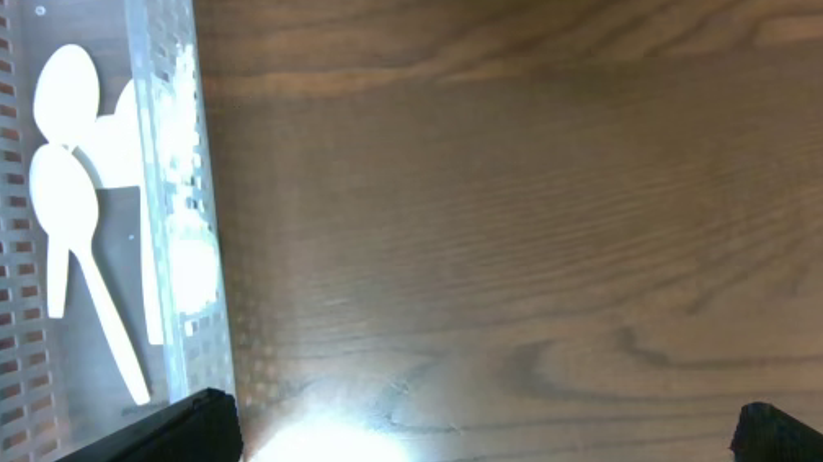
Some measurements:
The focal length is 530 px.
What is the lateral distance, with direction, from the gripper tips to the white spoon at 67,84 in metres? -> 0.257 to the left
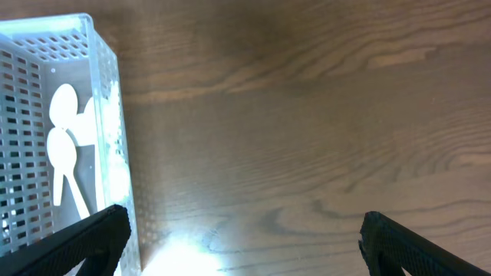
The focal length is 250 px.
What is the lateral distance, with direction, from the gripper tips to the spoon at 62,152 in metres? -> 0.250 to the left
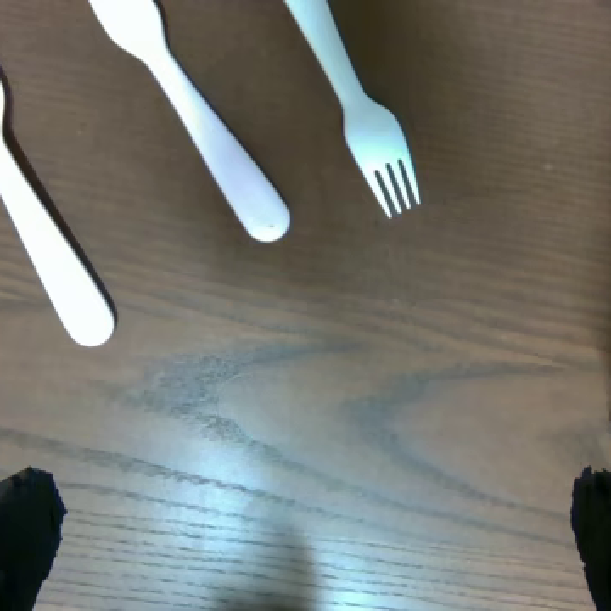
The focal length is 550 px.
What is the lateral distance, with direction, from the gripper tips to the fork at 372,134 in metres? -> 0.029 to the right
